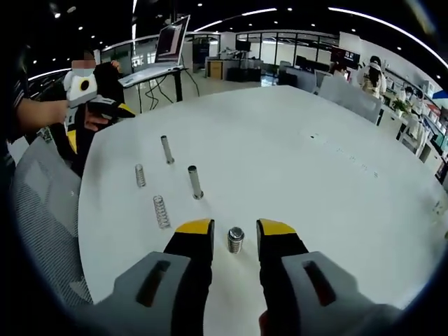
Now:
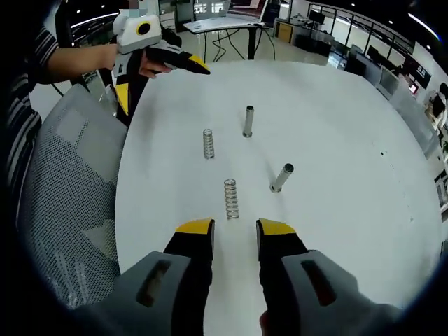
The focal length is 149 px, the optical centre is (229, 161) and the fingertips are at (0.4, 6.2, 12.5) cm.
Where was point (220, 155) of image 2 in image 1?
[150, 182]
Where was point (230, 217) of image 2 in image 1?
[163, 227]
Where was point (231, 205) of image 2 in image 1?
[161, 218]
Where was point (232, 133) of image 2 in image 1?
[158, 163]
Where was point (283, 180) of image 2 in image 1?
[197, 183]
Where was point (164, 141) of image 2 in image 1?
[109, 183]
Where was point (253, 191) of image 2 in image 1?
[179, 203]
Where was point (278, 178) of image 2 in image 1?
[193, 184]
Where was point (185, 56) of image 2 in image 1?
[115, 105]
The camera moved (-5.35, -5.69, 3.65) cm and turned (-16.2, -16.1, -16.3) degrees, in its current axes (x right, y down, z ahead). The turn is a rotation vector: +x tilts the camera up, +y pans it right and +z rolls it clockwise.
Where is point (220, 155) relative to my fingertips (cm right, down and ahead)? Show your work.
In image 1: (150, 182)
Lens distortion: noticeable, but triangulation still works here
With the camera's turn undone = (150, 182) rotated by (16.2, 16.1, 16.3) degrees = (200, 124)
Disparity in y = 124 − 155 = -31 px
Pixels from centre = 124 − 161 = -37 px
Depth = (focal length × move down − pixels from centre × move ahead) / disparity = (149 × (-5.69) − (-37) × 3.65) / (-31) = (-847.81 − (-135.05)) / (-31) = -712.76 / (-31) = 23.0 cm
Right of the camera = (x − centre x) × depth / focal length = (220 − 229) × 23.0 / 149 = -1.4 cm
Down from the camera = (y − centre y) × depth / focal length = (155 − 161) × 23.0 / 149 = -0.9 cm
Offset = (right, down, depth) − fingertips = (-1.4, -0.9, 23.0) − (0.4, 6.2, 12.5) = (-1.8, -7.1, 10.5) cm
Would the fingertips close on that exact spot? no
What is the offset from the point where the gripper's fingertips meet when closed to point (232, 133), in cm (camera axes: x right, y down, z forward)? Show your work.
In image 1: (158, 163)
Lens distortion: small
With the camera's turn undone = (158, 163) rotated by (16.2, 16.1, 16.3) degrees = (210, 108)
Disparity in y = 108 − 133 = -25 px
Pixels from centre = 108 − 161 = -53 px
Depth = (focal length × move down − pixels from centre × move ahead) / disparity = (149 × (-5.69) − (-53) × 3.65) / (-25) = (-847.81 − (-193.45)) / (-25) = -654.36 / (-25) = 26.2 cm
Right of the camera ≈ 0.4 cm
Down from the camera ≈ -5.1 cm
Offset = (right, down, depth) − fingertips = (0.4, -5.1, 26.2) − (0.4, 6.2, 12.5) = (0.0, -11.3, 13.7) cm
Would the fingertips close on that exact spot? no
